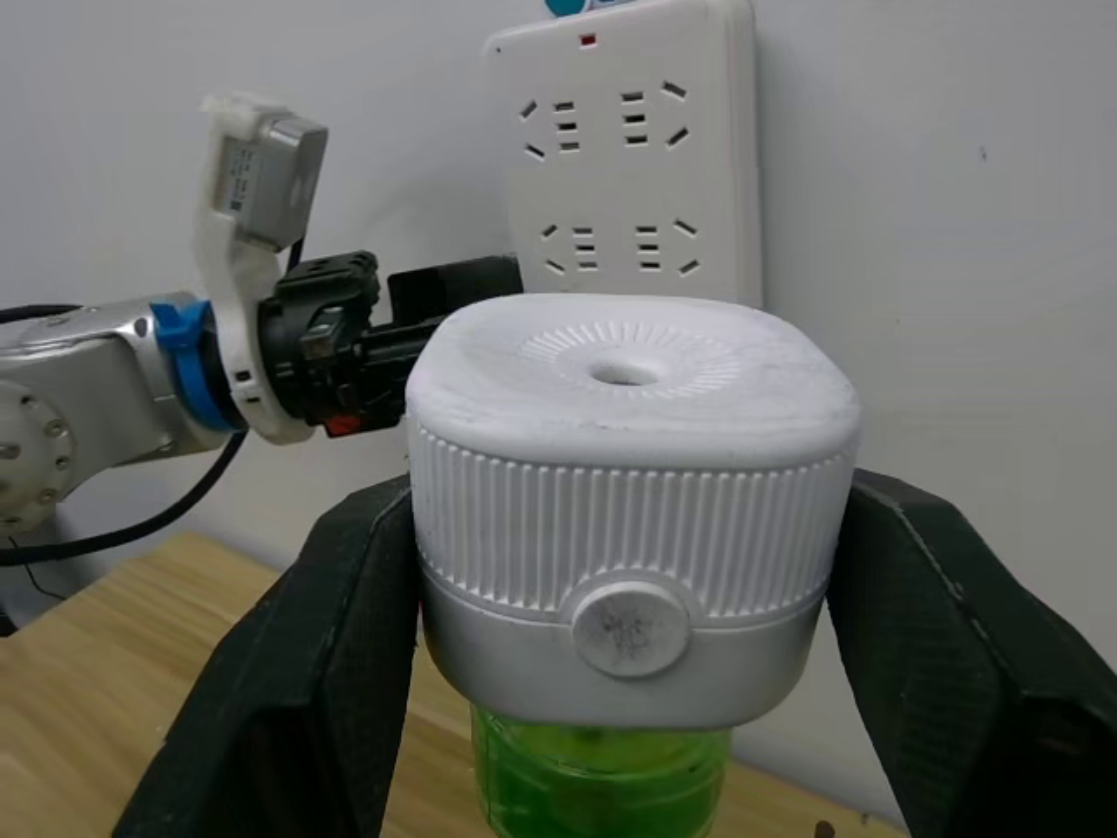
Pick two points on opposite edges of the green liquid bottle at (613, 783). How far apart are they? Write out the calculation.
Actual size ≈ 3.7 cm
Edge pixels: (477, 771), (720, 793)
Size in pixels = √((720 − 477)² + (793 − 771)²) = 244 px
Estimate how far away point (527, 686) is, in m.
0.080
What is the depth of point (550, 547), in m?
0.074
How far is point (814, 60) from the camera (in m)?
0.207
